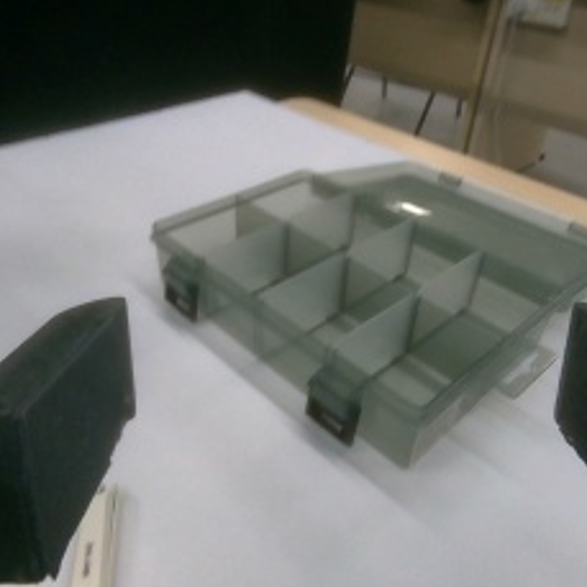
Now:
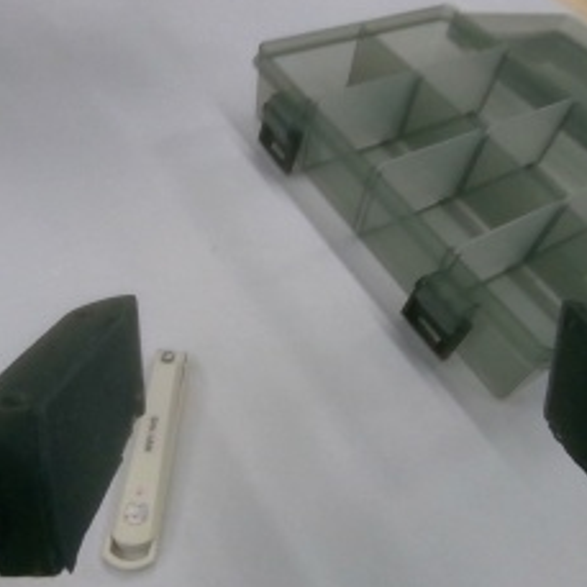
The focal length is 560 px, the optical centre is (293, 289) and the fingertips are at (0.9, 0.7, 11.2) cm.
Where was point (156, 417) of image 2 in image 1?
[91, 543]
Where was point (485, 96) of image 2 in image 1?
[351, 231]
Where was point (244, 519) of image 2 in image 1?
out of view
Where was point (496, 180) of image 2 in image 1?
[372, 294]
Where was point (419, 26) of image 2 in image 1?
[285, 189]
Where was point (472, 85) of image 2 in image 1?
[335, 224]
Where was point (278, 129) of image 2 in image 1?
[178, 287]
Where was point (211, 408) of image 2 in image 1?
[144, 530]
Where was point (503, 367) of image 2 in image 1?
[400, 440]
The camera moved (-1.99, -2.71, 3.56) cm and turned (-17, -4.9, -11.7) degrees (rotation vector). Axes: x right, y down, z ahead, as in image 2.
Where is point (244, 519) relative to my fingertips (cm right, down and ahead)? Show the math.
Same point in image 1: out of view, so can't triangulate
Estimated depth: about 18.0 cm
Right of the camera = (x - centre x) * depth / focal length = (244 - 293) * 18.0 / 560 = -1.6 cm
Down from the camera = (y - centre y) * depth / focal length = (519 - 289) * 18.0 / 560 = 7.4 cm
Offset = (right, down, depth) - fingertips = (-1.6, 7.4, 18.0) - (0.9, 0.7, 11.2) = (-2.5, 6.7, 6.8) cm
Between the fingers? no
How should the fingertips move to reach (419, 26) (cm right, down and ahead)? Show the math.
Same point in image 1: (285, 189)
Lens distortion: small
Without the rotation = (285, 189) rotated by (17, 4.9, 11.7) degrees = (376, 8)
Parallax in x = 376 - 419 = -43 px
Pixels from centre = 376 - 293 = 83 px
Depth = (focal length * move right - pixels from centre * move ahead) / parallax = (560 * (-1.99) - 83 * 3.56) / (-43) = (-1114.4 - 295.48) / (-43) = -1409.88 / (-43) = 32.8 cm
Right of the camera = (x - centre x) * depth / focal length = (419 - 293) * 32.8 / 560 = 7.4 cm
Down from the camera = (y - centre y) * depth / focal length = (26 - 289) * 32.8 / 560 = -15.4 cm
Offset = (right, down, depth) - fingertips = (7.4, -15.4, 32.8) - (0.9, 0.7, 11.2) = (6.5, -16.1, 21.6) cm
Between the fingers? no
